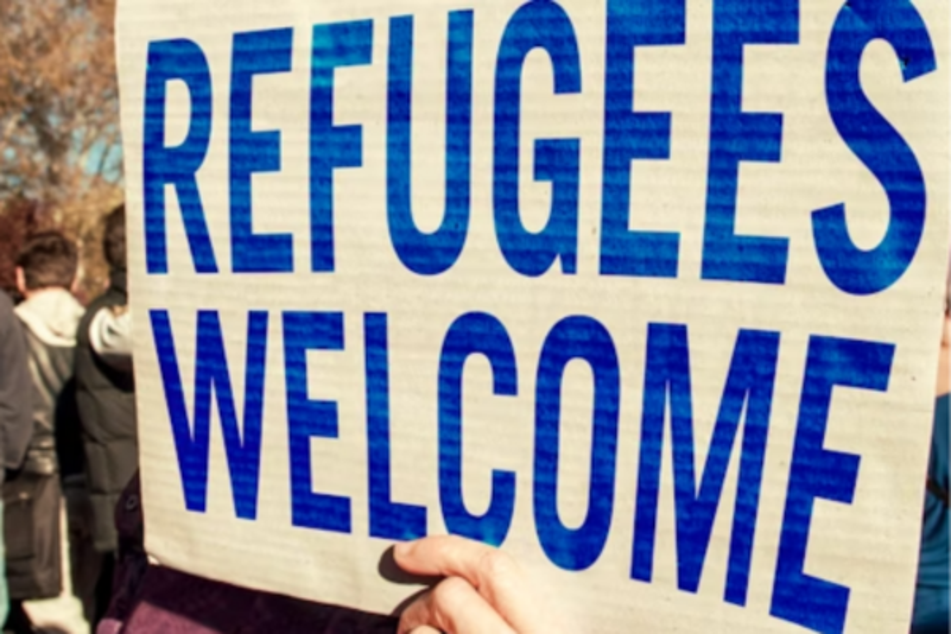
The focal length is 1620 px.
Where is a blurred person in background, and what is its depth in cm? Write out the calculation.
Position in the image: (108, 403)
Opposite edges: (95, 622), (114, 210)
Size in the image = sqrt((114 - 95)^2 + (622 - 210)^2) = 412 px
True size ≈ 105.0 cm
Distance from the camera = focal length * true size / size in the image = 1620 * 105.0 / 412 = 412.9 cm
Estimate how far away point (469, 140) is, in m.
1.418
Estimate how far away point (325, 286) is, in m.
1.482
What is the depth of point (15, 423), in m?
3.783
